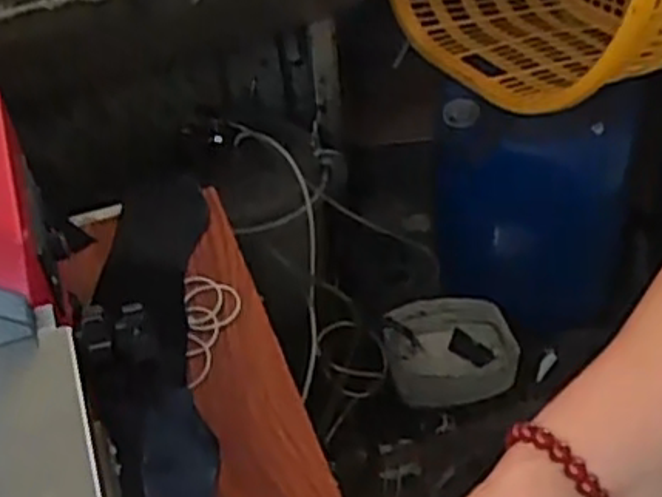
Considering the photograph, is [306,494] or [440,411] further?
[440,411]

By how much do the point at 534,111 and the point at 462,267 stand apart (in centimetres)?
33.9

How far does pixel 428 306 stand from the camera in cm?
149.7

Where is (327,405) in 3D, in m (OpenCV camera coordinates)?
(-0.005, 0.244, 1.441)

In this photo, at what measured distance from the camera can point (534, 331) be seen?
1587 mm

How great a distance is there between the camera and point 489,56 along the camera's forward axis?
1463mm

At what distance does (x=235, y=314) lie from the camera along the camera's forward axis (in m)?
0.722

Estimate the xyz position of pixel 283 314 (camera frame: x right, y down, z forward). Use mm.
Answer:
(-69, 95, 1343)

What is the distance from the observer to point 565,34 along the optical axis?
1487 mm

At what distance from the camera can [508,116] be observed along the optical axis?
1282 millimetres

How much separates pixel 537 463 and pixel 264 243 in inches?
39.39

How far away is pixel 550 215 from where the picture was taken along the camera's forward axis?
1.436m

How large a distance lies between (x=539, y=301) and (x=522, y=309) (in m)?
0.031

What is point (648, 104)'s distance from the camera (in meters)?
1.283

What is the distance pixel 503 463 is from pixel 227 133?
3.325ft

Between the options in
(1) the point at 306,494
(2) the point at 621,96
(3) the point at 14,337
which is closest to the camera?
(3) the point at 14,337

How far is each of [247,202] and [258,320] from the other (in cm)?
65.8

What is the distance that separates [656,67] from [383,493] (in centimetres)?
70.3

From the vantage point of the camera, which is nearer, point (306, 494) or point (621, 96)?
point (306, 494)

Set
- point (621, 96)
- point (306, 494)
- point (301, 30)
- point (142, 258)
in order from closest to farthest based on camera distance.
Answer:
1. point (306, 494)
2. point (142, 258)
3. point (621, 96)
4. point (301, 30)

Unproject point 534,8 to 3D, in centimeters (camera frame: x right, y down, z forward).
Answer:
(34.6, -40.7, 160.1)

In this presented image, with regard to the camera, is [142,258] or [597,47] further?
[597,47]

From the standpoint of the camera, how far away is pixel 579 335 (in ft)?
5.192
